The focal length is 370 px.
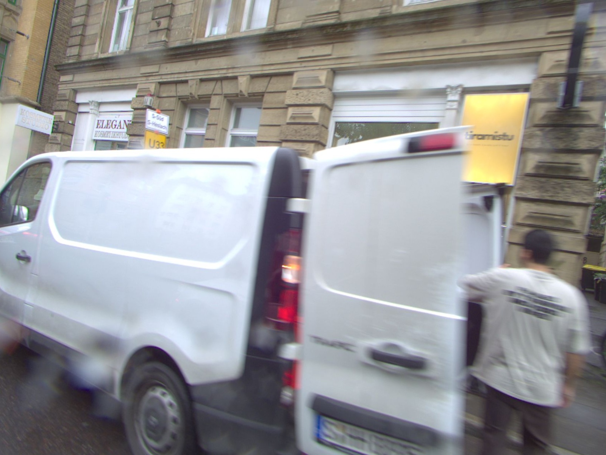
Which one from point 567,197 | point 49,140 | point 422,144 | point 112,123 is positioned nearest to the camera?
point 422,144

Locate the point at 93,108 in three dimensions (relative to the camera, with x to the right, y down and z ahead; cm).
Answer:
(-641, -350, 1194)

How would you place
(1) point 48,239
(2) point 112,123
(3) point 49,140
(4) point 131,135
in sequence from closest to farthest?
(1) point 48,239 → (4) point 131,135 → (2) point 112,123 → (3) point 49,140

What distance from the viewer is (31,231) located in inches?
125

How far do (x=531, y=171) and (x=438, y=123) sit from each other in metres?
4.58

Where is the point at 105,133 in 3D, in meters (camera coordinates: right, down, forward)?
(-5.87, -2.69, 11.57)

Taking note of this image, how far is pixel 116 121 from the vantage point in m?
11.4

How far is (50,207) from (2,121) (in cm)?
1595

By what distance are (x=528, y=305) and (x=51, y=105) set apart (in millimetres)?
18327

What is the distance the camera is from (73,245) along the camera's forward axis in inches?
111

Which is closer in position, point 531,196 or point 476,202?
point 476,202

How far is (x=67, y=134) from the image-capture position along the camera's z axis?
12604 mm

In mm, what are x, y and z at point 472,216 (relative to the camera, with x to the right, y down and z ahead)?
(682, -43, 1466)

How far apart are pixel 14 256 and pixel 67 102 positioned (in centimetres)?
1115

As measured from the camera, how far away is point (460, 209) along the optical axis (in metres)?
1.35

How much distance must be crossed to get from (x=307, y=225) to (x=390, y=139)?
0.52 meters

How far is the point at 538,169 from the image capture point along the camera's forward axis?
5.11 m

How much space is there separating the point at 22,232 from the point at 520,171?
6131 millimetres

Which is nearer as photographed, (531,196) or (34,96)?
(531,196)

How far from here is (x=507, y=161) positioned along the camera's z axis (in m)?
5.54

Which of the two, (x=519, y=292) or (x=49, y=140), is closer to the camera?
(x=519, y=292)

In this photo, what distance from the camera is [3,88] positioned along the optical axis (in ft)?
51.0

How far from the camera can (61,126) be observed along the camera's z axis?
12527 millimetres
